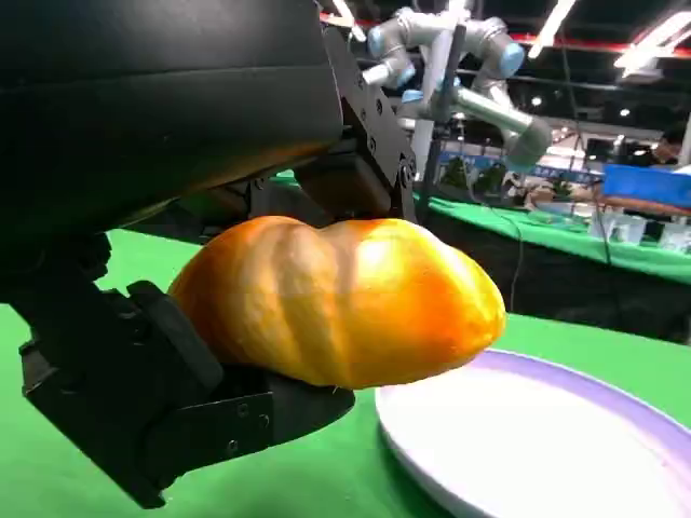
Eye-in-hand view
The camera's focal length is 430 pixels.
Depth reading at the point at x=586, y=416?
290 mm
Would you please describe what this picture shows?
A black robotic gripper holds a golden-orange, bread-like item near a pale plate with a purple rim, with a robot arm and a large indoor hall in the background.
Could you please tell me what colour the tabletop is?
The tabletop is bright green.
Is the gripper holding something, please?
Yes, it is.
For this image, is the bread at pixel x=334, y=296 less than 40 mm away from the camera?
no
